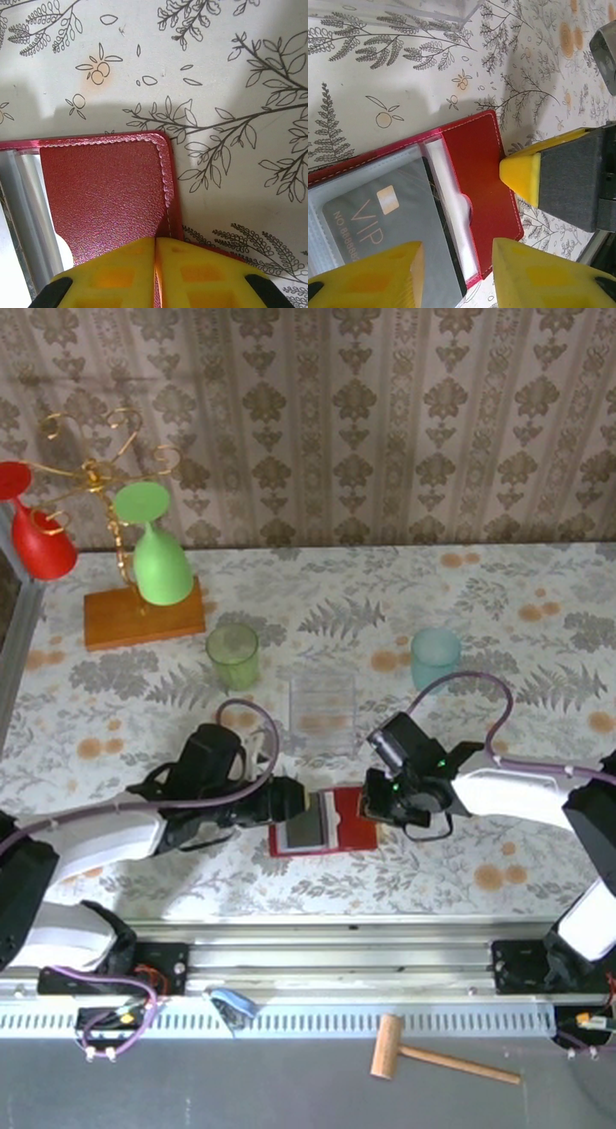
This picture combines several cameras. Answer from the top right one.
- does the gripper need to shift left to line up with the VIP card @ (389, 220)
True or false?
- true
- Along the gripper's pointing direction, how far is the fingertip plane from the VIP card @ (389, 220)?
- approx. 0.025 meters
